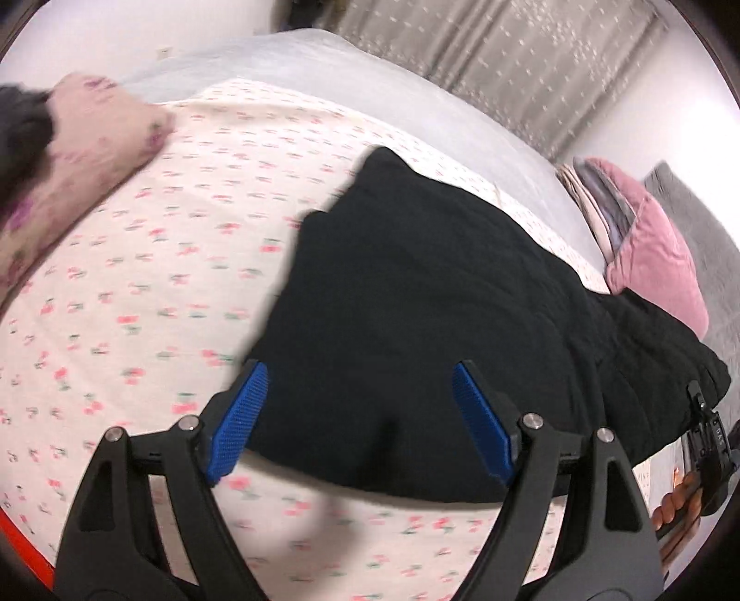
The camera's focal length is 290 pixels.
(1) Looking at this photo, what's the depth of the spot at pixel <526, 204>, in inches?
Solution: 22.3
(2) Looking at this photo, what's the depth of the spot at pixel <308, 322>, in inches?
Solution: 7.8
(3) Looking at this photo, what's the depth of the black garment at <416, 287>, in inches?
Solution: 9.7
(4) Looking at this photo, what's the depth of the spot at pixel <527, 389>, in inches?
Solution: 9.2
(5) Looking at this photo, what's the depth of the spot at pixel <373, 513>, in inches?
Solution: 6.0
